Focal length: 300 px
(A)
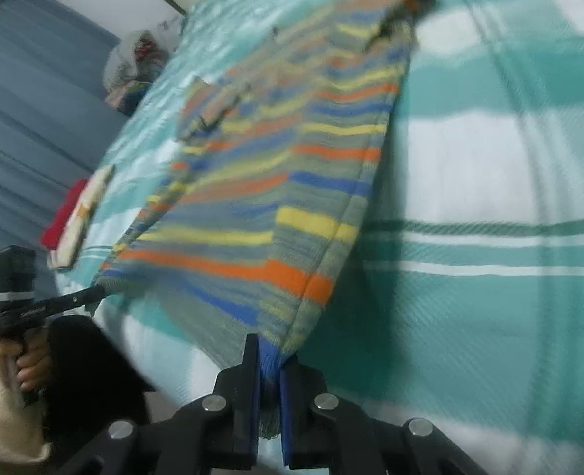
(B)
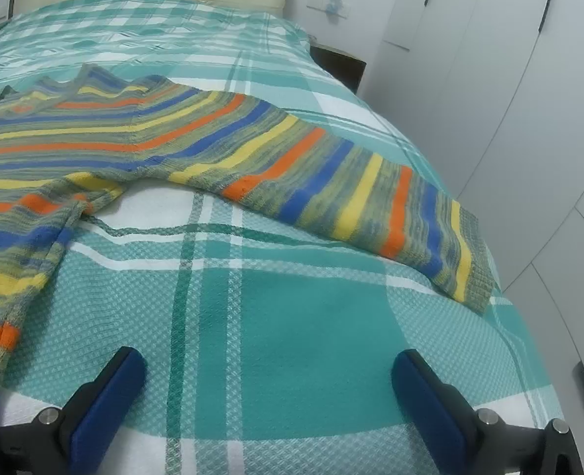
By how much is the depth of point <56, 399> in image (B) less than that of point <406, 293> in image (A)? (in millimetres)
75 millimeters
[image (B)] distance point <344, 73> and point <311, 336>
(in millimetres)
1552 millimeters
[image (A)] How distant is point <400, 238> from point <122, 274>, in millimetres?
311 millimeters
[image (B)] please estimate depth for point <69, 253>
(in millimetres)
107 millimeters
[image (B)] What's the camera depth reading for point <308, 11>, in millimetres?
1401 millimeters
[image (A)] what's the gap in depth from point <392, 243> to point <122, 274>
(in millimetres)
165 millimeters
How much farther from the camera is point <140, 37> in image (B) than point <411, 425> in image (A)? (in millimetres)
642 millimeters
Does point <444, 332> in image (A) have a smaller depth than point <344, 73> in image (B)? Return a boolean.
True
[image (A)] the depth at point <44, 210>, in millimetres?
1606 millimeters
